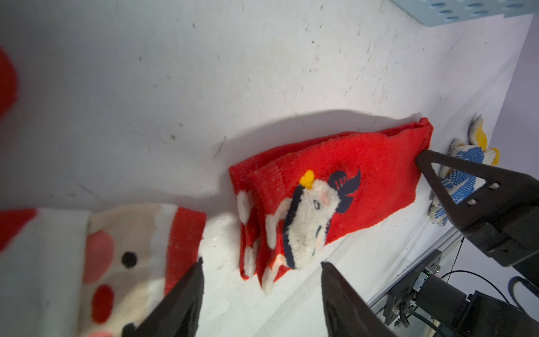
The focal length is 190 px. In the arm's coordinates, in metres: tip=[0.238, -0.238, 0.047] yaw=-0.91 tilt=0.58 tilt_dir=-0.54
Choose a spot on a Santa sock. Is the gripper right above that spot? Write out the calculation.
Santa sock: pixel (143, 240)
Going straight down, the gripper lands at: (245, 245)
Offset right in the image ≈ -0.050 m
Offset up in the image ≈ 0.019 m
Image right, in the arm's axes = (cos(yaw), sin(yaw)) = (cos(-0.91), sin(-0.91)) = (0.614, -0.790)
Image up, in the arm's axes = (-sin(yaw), cos(yaw)) = (0.790, 0.614)
Move = offset right × image right + offset up × image up = -0.050 × (0.614, -0.790) + 0.019 × (0.790, 0.614) = (-0.016, 0.051) m
Target = tip + move = (0.238, -0.238) + (-0.016, 0.051) = (0.222, -0.187) m
Distance to move = √((-0.016)² + 0.051²) = 0.053 m
Lined up (within 0.02 m)? 0.053 ≥ 0.02, so no
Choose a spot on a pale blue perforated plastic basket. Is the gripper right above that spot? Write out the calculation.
Pale blue perforated plastic basket: pixel (433, 13)
Going straight down, the gripper lands at: (245, 245)
Offset right in the image ≈ 0.148 m
Offset up in the image ≈ 0.138 m
Image right, in the arm's axes = (cos(yaw), sin(yaw)) = (cos(-0.91), sin(-0.91)) = (0.614, -0.790)
Image up, in the arm's axes = (-sin(yaw), cos(yaw)) = (0.790, 0.614)
Move = offset right × image right + offset up × image up = 0.148 × (0.614, -0.790) + 0.138 × (0.790, 0.614) = (0.200, -0.032) m
Target = tip + move = (0.238, -0.238) + (0.200, -0.032) = (0.438, -0.270) m
Distance to move = √(0.200² + (-0.032)²) = 0.203 m
Lined up (within 0.02 m)? 0.203 ≥ 0.02, so no
